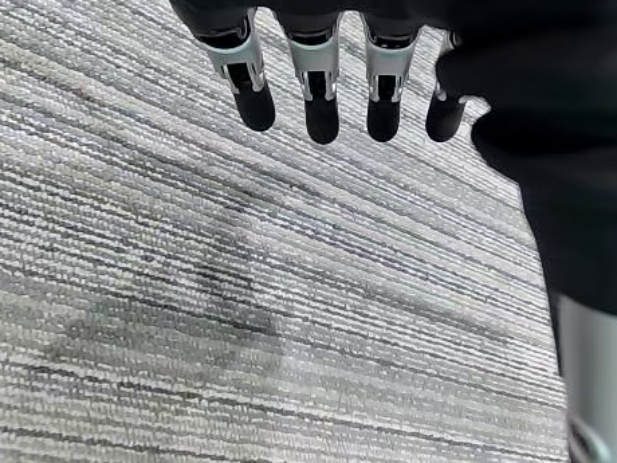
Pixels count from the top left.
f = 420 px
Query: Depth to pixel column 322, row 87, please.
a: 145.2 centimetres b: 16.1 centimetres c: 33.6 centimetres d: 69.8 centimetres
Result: b
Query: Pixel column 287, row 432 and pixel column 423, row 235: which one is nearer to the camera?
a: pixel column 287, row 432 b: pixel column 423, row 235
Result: a
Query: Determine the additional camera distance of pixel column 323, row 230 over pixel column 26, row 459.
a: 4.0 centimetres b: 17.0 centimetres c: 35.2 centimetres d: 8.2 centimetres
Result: d
